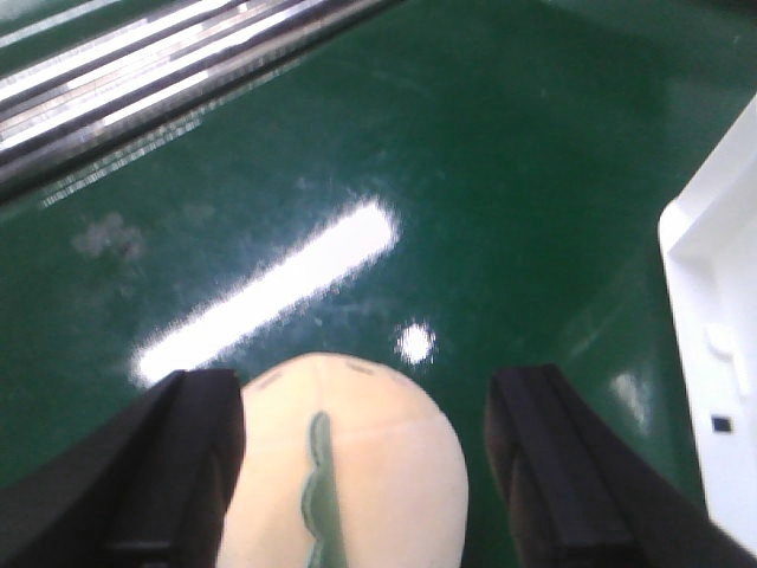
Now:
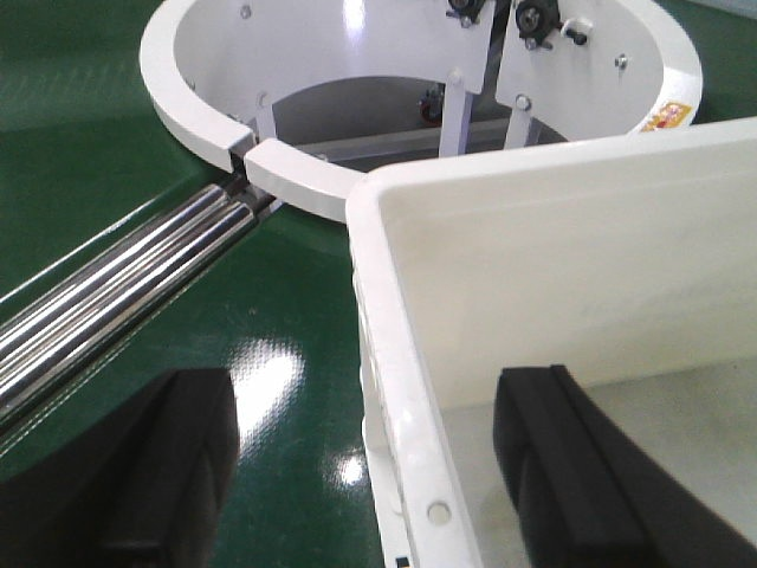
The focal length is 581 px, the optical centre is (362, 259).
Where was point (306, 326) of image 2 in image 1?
[570, 82]
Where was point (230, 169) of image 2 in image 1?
out of view
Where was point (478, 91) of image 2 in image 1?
out of view
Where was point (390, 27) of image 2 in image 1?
out of view
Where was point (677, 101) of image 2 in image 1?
out of view
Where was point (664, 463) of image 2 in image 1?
out of view
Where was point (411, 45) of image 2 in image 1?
out of view
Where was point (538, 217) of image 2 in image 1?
out of view
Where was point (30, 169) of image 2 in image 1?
out of view
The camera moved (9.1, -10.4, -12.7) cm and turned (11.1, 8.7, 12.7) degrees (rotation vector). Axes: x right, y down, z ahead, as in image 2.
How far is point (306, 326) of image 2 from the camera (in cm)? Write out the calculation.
In image 1: (570, 82)
Lens distortion: small
Corrected for the turn = (570, 82) rotated by (-11.1, -8.7, -12.7) degrees = (441, 175)
Disparity in y = 175 - 326 = -151 px
Pixels from centre = 175 - 259 = -84 px
Depth = (focal length · move down - pixels from centre · move ahead) / disparity = (581 · (-10.4) - (-84) · (-12.7)) / (-151) = (-6042.4 - 1066.8) / (-151) = -7109.2 / (-151) = 47.1 cm
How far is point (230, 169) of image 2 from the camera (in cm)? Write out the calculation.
In image 1: out of view, so can't triangulate
Depth ≈ 58.5 cm
